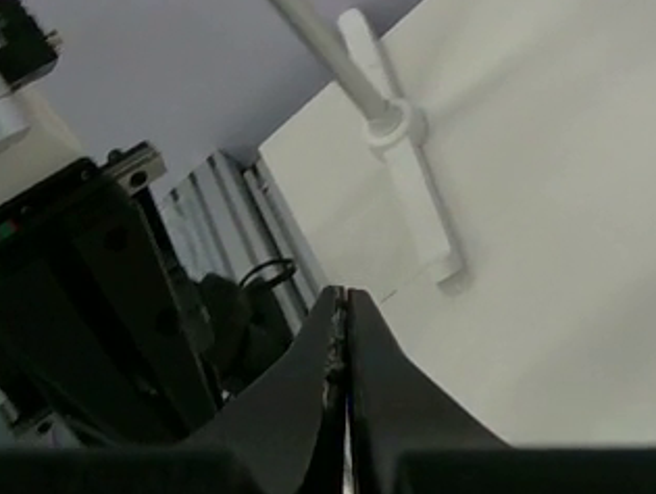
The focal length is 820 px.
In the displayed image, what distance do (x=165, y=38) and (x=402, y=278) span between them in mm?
355

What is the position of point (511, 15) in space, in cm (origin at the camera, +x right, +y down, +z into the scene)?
(17.6, -22.2, 76.5)

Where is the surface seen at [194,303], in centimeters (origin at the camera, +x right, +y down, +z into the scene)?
(-4.8, 2.0, 30.0)

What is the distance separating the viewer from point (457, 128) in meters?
0.741

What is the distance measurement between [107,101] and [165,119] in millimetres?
68

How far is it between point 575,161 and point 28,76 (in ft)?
1.713

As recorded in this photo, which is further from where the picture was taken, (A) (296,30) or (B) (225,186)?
(B) (225,186)

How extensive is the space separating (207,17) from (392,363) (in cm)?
77.3

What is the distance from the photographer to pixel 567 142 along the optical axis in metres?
0.661

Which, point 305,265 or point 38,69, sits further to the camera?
point 305,265

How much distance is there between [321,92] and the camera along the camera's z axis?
0.880 meters

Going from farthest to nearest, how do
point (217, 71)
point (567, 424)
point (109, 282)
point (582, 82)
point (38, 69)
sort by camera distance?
point (217, 71) → point (582, 82) → point (567, 424) → point (109, 282) → point (38, 69)

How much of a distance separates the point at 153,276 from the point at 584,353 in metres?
0.405

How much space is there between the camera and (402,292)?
0.693 meters

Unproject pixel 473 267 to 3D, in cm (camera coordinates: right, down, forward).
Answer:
(11.8, 1.6, 66.1)

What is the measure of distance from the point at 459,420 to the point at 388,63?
0.773 m

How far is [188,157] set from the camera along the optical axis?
0.935 meters

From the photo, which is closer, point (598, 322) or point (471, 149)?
point (598, 322)

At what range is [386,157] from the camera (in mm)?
751

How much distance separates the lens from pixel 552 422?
56.5cm

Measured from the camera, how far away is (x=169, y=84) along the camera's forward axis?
0.863 m

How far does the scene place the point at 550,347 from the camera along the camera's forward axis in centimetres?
59.0

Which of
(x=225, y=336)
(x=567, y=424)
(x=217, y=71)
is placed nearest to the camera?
(x=567, y=424)
